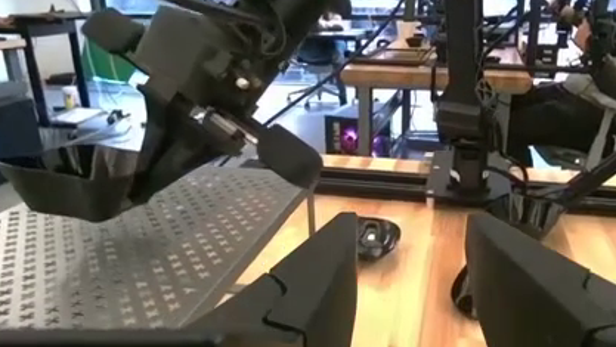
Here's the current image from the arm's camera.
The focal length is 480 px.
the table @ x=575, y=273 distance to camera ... 7.0 cm.
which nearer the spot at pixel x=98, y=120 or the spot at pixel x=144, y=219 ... The spot at pixel x=144, y=219.
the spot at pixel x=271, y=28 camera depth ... 32.9 cm.
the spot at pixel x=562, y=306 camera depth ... 6.2 cm.
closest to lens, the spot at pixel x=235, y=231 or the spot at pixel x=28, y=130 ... The spot at pixel x=235, y=231.
